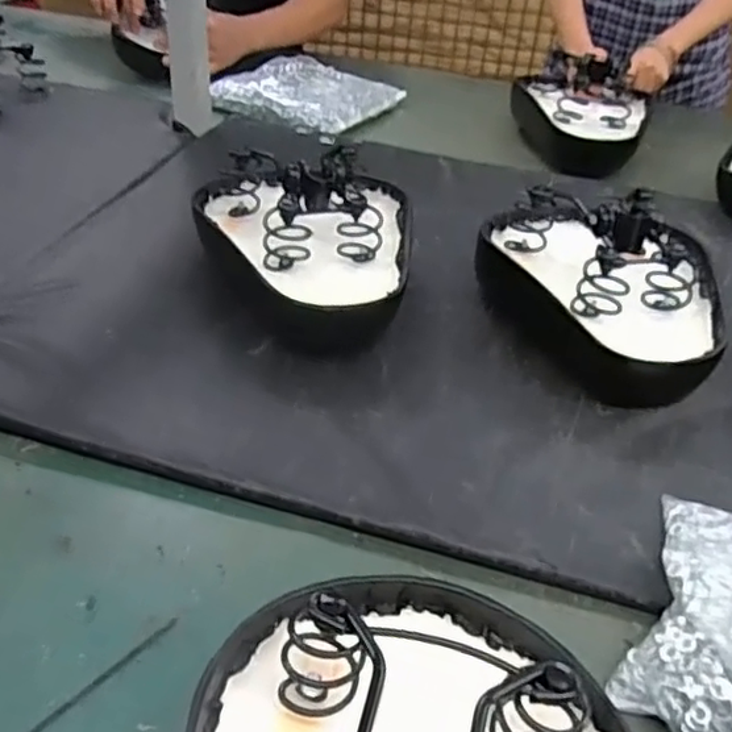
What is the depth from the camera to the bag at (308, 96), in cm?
123.6
